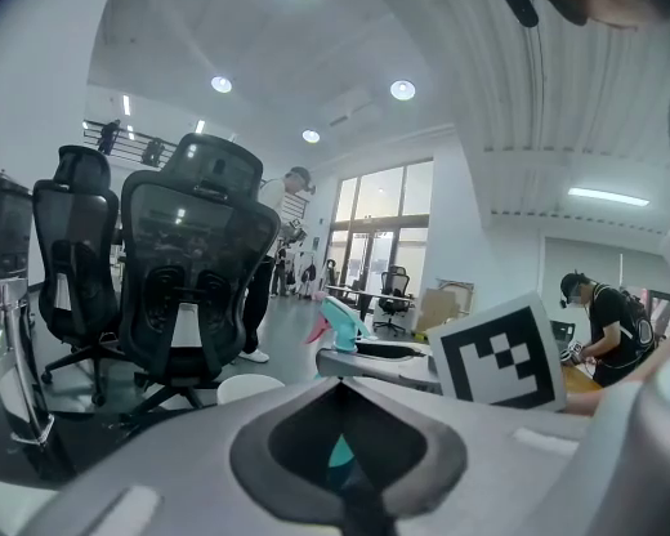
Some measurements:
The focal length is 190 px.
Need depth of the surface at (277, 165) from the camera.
5.90 meters.
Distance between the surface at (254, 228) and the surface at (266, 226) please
0.04 meters.
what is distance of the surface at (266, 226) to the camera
0.65 meters.
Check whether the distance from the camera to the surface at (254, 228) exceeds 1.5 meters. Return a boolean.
False
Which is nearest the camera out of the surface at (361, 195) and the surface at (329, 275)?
The surface at (329, 275).
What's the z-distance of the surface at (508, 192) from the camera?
2.35 meters.
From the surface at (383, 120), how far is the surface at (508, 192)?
3.50 meters.
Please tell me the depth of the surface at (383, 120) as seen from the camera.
4.25 meters.
